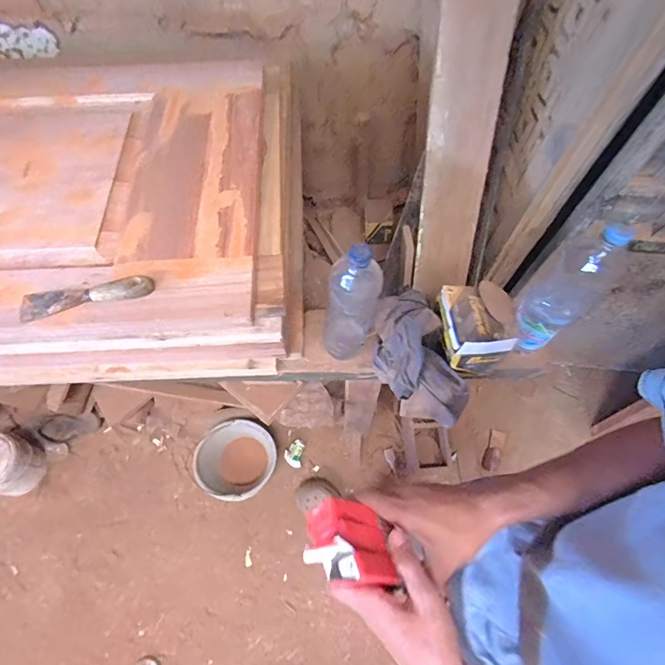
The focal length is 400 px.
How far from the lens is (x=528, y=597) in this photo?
39.3cm

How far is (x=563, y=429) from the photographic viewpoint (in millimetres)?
1566

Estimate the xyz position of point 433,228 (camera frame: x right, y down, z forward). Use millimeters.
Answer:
(249, -258, 1003)

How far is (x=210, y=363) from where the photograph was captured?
0.699 meters

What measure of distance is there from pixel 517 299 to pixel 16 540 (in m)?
1.828

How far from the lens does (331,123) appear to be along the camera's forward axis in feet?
4.358

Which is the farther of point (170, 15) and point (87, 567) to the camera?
point (87, 567)

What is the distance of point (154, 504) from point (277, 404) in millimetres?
651

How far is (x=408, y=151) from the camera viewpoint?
1428 mm

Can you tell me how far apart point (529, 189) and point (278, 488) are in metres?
1.206

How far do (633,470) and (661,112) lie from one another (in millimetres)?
620

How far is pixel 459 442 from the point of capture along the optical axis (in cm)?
149.9

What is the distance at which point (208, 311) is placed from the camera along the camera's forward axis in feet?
1.860

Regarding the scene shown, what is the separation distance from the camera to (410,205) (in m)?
1.025

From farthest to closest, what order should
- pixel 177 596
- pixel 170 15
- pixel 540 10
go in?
pixel 177 596 → pixel 170 15 → pixel 540 10

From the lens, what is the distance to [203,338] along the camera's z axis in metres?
0.634

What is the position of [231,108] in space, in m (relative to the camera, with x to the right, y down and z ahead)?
(-0.186, -0.414, 0.749)

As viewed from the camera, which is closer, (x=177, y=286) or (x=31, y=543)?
(x=177, y=286)

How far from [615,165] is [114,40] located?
1329 mm

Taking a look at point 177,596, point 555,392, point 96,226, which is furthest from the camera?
point 555,392

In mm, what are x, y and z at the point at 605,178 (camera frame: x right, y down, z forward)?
(552, -311, 817)

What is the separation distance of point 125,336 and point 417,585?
0.513 m
